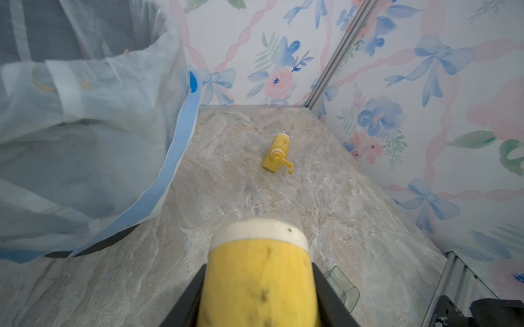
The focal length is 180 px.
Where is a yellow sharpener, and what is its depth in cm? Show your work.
Position in the image: (277, 154)
Edge pixels: (275, 172), (289, 141)
Size in the image = √((289 − 275)² + (172 − 141)²) = 34 px
Actual size ≈ 8.9 cm
Distance from the camera = focal length × actual size ÷ size in the image = 180 × 8.9 ÷ 34 = 47.1 cm
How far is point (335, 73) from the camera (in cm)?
79.1
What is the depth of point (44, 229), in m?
0.155
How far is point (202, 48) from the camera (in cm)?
48.9
